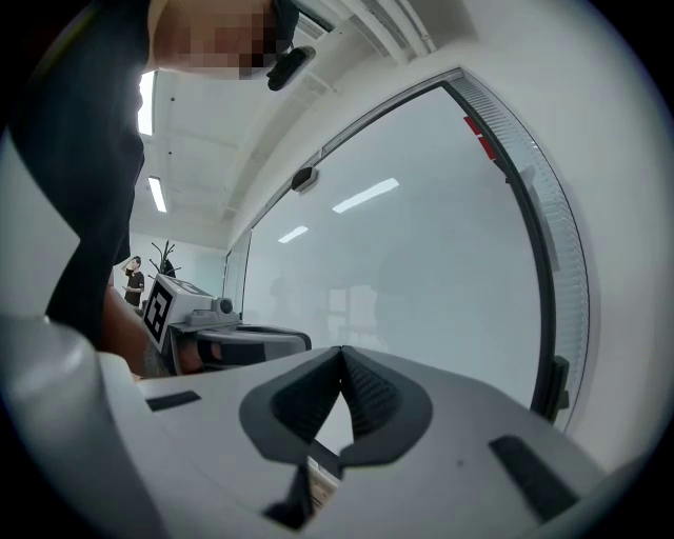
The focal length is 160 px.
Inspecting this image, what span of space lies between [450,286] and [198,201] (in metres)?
4.674

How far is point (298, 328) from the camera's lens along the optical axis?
450mm

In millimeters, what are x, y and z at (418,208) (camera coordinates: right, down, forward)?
(140, -106, 253)

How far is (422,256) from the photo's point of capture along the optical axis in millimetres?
240

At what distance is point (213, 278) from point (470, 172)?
474.1cm

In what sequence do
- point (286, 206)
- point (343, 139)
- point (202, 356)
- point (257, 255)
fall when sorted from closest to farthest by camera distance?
point (202, 356)
point (343, 139)
point (286, 206)
point (257, 255)

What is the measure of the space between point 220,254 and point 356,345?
4.647 meters

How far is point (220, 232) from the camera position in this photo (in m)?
3.689

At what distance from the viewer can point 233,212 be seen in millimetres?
3514

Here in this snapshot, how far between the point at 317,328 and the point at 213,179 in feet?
12.263

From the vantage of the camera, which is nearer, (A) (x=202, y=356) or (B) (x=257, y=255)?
(A) (x=202, y=356)

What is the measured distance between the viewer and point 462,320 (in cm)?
18.4

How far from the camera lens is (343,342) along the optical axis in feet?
1.064

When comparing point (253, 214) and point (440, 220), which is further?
point (253, 214)

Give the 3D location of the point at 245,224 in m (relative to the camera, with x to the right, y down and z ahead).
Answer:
(-1.646, -0.785, 2.522)

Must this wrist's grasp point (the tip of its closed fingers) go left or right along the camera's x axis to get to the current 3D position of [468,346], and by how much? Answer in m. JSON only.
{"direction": "right", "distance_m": 0.185}

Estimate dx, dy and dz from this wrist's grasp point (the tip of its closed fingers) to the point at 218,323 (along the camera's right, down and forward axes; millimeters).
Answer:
(-129, 9, 43)

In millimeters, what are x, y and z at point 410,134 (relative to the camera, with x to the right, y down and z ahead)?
(158, -301, 273)

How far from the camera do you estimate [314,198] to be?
49.2cm

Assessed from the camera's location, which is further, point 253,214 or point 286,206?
point 253,214

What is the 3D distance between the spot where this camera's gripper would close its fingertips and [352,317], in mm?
222

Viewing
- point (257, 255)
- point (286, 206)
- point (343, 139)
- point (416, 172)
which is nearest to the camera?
point (416, 172)

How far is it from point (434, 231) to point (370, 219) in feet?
0.447

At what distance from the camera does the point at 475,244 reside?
184mm

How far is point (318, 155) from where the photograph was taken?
111.2cm

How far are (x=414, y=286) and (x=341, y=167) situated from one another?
38.7 cm

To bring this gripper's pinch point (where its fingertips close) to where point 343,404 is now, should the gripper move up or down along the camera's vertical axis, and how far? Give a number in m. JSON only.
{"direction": "down", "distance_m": 0.247}
